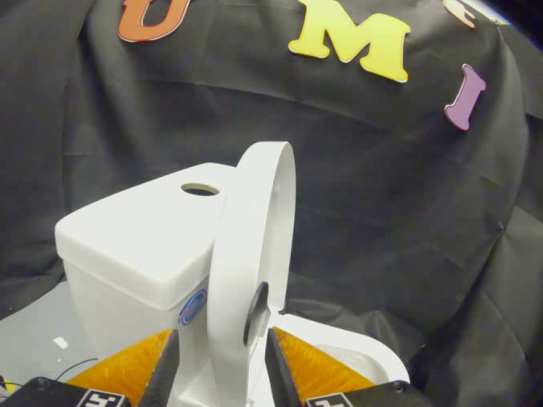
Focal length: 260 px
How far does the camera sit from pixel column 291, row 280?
roughly 1.103 m
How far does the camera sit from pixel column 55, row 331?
roughly 0.555 m
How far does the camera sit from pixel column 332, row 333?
roughly 0.532 m
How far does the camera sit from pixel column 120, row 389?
roughly 0.061 m
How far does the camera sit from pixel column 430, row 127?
roughly 0.763 m
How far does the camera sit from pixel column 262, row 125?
roughly 0.862 m
